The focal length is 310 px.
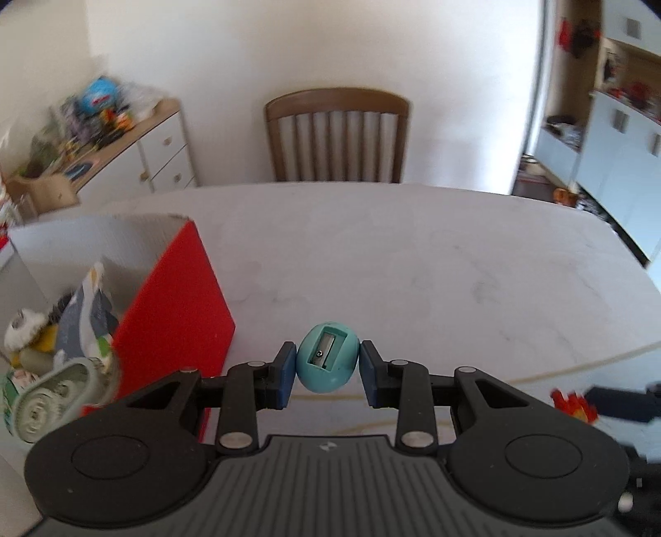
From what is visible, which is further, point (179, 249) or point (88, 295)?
point (88, 295)

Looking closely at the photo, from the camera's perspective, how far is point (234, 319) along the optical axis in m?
0.254

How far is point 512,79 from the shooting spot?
0.795 meters

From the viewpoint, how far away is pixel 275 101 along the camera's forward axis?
2.657ft

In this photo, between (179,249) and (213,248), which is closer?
(179,249)

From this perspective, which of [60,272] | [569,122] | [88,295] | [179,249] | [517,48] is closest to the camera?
[179,249]

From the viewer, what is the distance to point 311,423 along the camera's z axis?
0.189 metres

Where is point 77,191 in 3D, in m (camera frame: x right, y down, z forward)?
(-0.508, -0.170, 0.461)

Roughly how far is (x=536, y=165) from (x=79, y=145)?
3.058m

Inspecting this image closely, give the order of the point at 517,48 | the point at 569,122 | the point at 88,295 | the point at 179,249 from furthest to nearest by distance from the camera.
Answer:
the point at 569,122 → the point at 517,48 → the point at 88,295 → the point at 179,249

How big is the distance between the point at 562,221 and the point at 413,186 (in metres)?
0.239

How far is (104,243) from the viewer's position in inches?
7.69

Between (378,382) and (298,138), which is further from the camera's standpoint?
(298,138)

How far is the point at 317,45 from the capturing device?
2.534ft

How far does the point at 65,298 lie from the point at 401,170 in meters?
0.977

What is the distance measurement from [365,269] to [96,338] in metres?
0.236

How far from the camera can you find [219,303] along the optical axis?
21.1 centimetres

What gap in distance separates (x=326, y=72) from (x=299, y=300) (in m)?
0.881

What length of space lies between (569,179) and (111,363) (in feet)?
9.288

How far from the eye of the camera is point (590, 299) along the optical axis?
9.84 inches

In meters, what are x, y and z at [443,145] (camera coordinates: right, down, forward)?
(0.431, -0.478, 1.013)

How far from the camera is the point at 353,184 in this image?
16.17 inches

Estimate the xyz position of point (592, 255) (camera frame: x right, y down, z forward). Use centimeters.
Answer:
(35.8, -2.7, 30.1)
